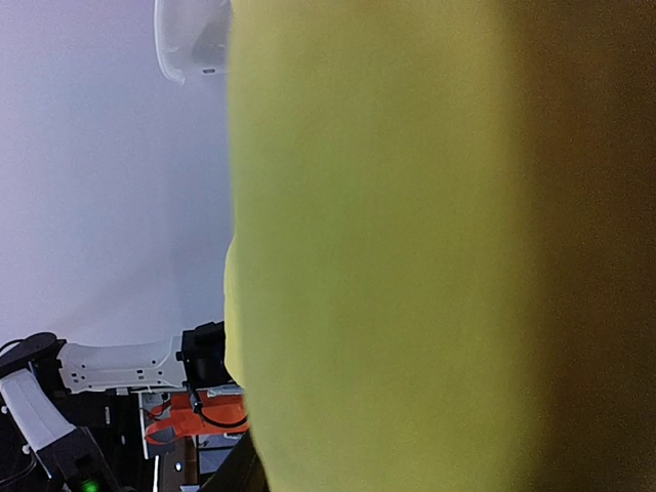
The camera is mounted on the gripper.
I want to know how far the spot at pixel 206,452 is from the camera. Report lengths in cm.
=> 364.1
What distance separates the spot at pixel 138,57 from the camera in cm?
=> 48.8
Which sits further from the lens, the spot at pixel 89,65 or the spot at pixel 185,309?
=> spot at pixel 185,309
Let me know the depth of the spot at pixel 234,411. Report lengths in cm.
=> 88.5
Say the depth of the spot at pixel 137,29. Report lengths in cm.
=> 46.8
